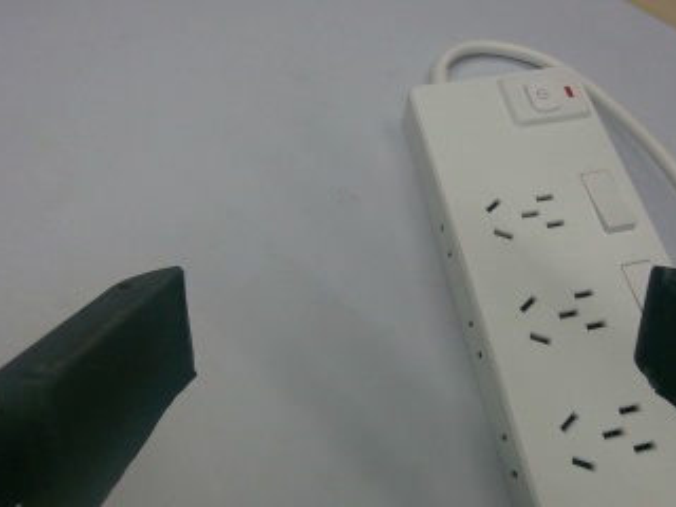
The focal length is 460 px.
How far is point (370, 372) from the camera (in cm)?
18.9
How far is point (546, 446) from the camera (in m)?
0.157
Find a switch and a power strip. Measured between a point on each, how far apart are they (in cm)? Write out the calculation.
Switch: at (617, 218), depth: about 19.0 cm
Power strip: at (552, 248), depth: about 18.6 cm
Difference in the image plane: about 3.1 cm
Depth difference = 19.0 - 18.6 = 0.4 cm
Total distance = sqrt(difference in the image plane^2 + depth difference^2) = sqrt(3.1^2 + 0.4^2) = 3.1 cm
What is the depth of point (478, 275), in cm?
18.1
